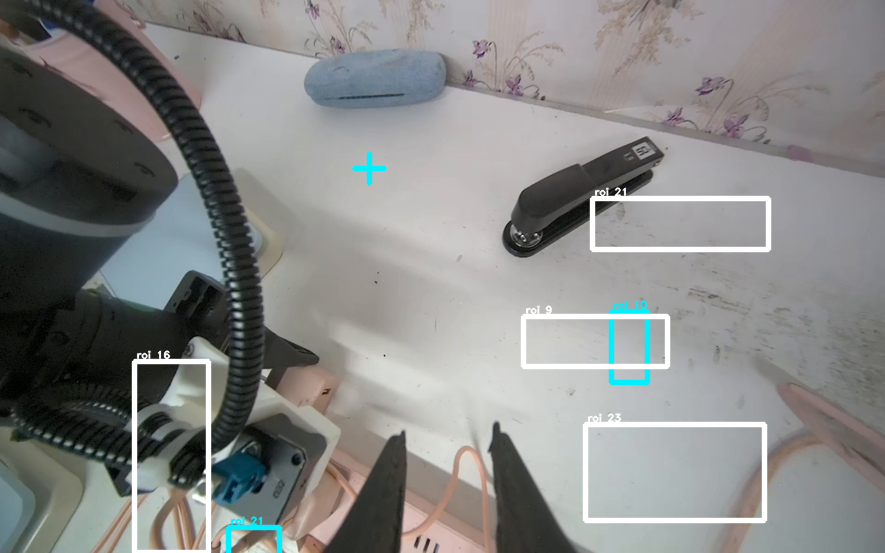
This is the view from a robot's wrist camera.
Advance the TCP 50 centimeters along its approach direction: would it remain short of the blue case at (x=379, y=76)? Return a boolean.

False

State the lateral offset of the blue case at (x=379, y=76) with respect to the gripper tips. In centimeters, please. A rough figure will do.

Left: 7 centimeters

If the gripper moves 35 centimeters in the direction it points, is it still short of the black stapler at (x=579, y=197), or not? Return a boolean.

False

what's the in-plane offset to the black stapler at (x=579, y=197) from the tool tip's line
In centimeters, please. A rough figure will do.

Right: 10 centimeters, up: 3 centimeters

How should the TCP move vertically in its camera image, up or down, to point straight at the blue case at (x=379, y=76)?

Up

